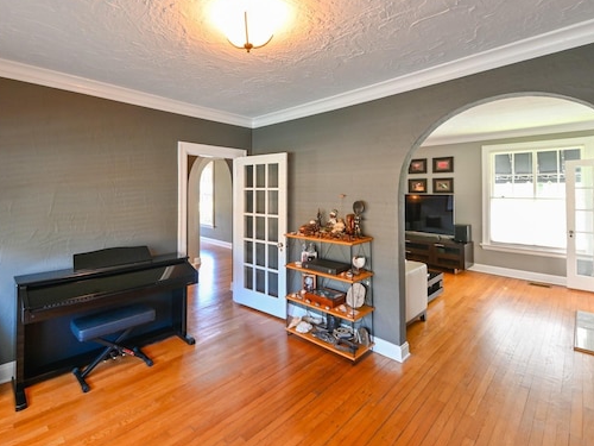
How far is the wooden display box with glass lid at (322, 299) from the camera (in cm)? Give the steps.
Opposite edges: (305, 292), (344, 301)
True size ≈ 39.5 cm
Apparent size = √((344 − 305)² + (301 − 292)²) = 40 px
Focal length ≈ 290 px
Depth = focal length × true size ÷ apparent size = 290 × 39.5 ÷ 40 = 286.4 cm
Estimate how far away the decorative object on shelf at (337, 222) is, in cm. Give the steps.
Opposite edges: (336, 209), (336, 235)
True size ≈ 27.0 cm
Apparent size = 235 − 209 = 26 px
Depth = focal length × true size ÷ apparent size = 290 × 27.0 ÷ 26 = 301.2 cm
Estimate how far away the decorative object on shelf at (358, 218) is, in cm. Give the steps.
Opposite edges: (358, 200), (358, 236)
True size ≈ 36.0 cm
Apparent size = 236 − 200 = 36 px
Depth = focal length × true size ÷ apparent size = 290 × 36.0 ÷ 36 = 290.0 cm
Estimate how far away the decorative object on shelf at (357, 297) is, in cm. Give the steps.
Opposite edges: (356, 282), (356, 309)
True size ≈ 24.3 cm
Apparent size = 309 − 282 = 27 px
Depth = focal length × true size ÷ apparent size = 290 × 24.3 ÷ 27 = 261.0 cm
